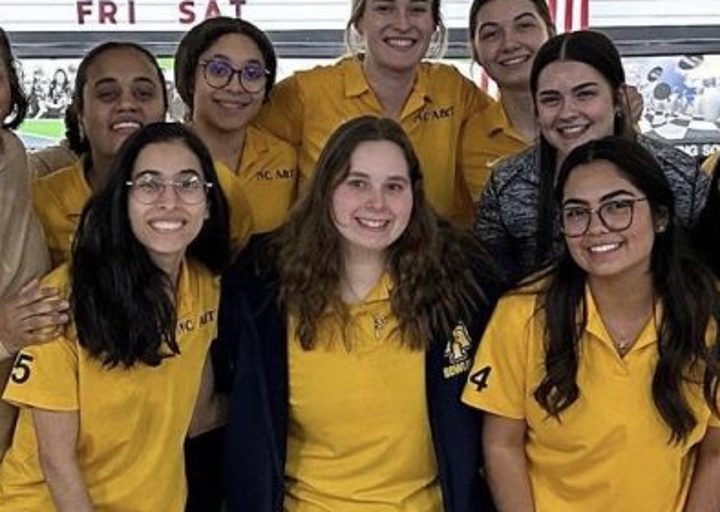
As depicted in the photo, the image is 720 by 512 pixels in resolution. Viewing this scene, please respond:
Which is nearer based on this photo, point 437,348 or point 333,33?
point 437,348

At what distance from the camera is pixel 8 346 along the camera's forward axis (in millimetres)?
1999

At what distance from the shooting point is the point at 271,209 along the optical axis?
257 cm

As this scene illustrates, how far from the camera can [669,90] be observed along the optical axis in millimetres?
11008

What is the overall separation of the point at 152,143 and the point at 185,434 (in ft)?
1.35

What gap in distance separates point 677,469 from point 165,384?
707 millimetres

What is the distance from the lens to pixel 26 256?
217 centimetres

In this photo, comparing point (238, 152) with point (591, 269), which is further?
point (238, 152)

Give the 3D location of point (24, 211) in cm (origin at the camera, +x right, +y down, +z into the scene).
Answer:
(-47, -6, 219)

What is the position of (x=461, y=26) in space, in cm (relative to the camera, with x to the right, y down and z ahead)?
(74, -166, 1103)

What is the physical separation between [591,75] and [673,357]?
504 millimetres

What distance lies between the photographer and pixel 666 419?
199cm

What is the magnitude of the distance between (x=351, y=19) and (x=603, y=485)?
114 cm

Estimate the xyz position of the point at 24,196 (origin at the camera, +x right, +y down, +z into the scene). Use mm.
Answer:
(-472, -82, 2199)

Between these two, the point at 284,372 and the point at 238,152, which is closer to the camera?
the point at 284,372

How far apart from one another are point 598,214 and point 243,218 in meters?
0.67

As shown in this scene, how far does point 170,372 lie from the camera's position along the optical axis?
2.06 m

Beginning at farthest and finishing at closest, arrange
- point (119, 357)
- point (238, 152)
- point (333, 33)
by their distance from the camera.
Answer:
point (333, 33) > point (238, 152) > point (119, 357)

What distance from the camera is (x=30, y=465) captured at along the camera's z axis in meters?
2.05

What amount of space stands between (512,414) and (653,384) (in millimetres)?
197

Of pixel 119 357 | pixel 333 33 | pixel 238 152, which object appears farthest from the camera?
pixel 333 33

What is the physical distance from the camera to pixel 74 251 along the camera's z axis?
6.77ft

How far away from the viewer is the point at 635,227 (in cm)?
201
